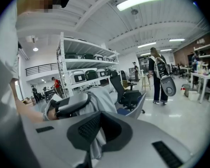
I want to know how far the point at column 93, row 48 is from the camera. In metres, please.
1.312 metres
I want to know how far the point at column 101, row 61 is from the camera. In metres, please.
1.299 metres
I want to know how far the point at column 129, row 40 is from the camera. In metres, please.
2.666 metres
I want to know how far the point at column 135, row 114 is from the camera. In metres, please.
0.377 metres
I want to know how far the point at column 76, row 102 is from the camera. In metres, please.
0.098 metres
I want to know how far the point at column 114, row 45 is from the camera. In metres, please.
3.071 metres
